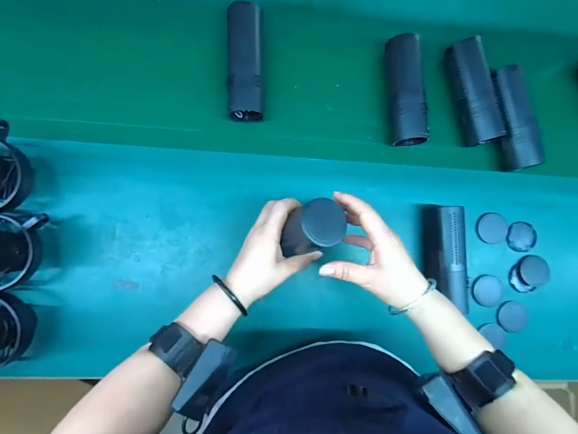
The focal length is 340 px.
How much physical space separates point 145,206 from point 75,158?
0.426ft

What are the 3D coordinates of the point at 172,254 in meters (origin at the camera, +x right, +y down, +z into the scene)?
(-0.177, 0.058, 0.515)

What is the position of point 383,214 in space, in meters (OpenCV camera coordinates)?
(0.165, -0.004, 0.582)

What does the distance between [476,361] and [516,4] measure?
170.2cm

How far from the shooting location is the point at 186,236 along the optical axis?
1.682 ft

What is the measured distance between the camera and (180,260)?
1.680 ft

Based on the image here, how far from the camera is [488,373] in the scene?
307 mm

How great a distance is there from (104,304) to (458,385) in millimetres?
483

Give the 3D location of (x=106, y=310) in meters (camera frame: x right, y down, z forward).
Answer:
(-0.274, 0.141, 0.507)

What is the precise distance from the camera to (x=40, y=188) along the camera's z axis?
1.686 feet

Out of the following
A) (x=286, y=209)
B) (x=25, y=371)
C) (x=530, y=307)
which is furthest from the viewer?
(x=530, y=307)

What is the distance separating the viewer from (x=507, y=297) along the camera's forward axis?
1.791 ft

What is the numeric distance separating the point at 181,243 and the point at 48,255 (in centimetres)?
18.9

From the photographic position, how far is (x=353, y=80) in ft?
1.83

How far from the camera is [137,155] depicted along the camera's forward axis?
0.53 metres

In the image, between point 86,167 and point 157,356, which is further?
point 86,167

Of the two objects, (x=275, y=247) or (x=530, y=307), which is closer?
(x=275, y=247)

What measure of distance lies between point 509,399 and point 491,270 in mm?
297

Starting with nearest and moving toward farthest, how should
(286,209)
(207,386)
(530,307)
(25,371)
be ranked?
(207,386), (286,209), (25,371), (530,307)

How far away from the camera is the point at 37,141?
51.3cm

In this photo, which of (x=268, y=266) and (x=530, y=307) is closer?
(x=268, y=266)

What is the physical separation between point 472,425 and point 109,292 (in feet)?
1.61

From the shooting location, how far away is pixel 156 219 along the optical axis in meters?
0.51
